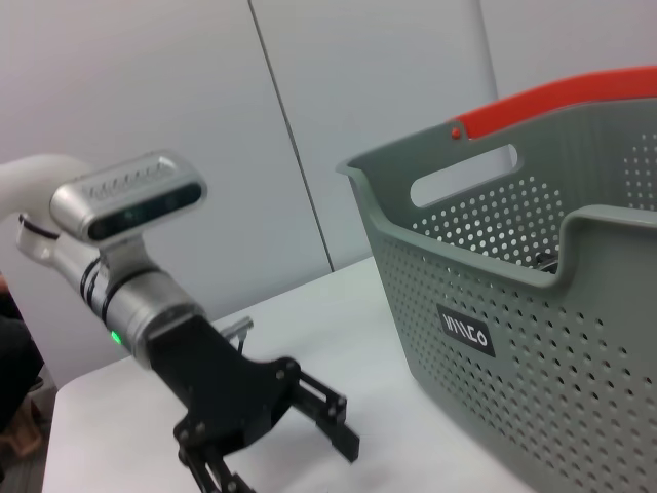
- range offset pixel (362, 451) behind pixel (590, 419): 183 mm.
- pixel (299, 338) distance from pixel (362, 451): 241 mm.
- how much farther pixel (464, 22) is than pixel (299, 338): 152 mm.
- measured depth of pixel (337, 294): 793 mm.
